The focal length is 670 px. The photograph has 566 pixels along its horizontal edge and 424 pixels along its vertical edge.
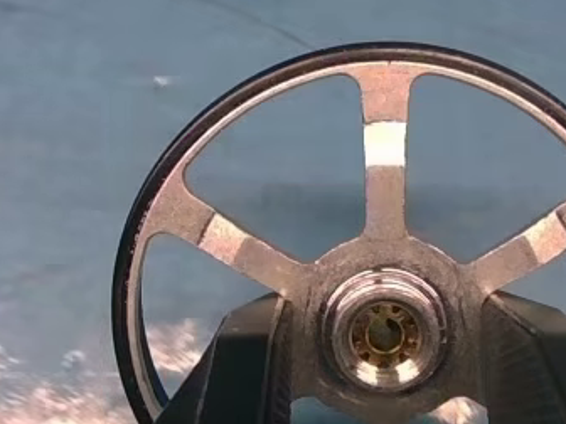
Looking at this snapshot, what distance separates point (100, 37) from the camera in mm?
211

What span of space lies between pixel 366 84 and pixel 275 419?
49mm

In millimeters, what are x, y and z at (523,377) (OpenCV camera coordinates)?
(29, 20, 78)

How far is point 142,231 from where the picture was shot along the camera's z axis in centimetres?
9.8

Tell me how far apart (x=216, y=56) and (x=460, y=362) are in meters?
0.14

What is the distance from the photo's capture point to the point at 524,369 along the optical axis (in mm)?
78

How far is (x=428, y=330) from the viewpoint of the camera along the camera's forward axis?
9.5cm

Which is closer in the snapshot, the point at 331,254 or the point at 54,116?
the point at 331,254

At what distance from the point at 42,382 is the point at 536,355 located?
13.8cm

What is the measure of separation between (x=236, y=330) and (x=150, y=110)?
5.23 inches

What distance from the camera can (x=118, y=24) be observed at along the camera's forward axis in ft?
0.70

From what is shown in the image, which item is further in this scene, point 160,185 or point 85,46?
point 85,46

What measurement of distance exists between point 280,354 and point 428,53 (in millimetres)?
47

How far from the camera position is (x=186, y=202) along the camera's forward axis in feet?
0.32

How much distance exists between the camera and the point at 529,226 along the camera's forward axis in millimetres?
97

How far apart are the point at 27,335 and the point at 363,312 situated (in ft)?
0.39

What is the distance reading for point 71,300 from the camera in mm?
182

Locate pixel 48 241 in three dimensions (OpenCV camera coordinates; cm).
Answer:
(-6.6, 0.8, 18.8)

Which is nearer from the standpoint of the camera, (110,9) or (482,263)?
(482,263)

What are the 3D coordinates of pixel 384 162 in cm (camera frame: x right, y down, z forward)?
(1.5, -0.7, 9.7)

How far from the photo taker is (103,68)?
20.7cm
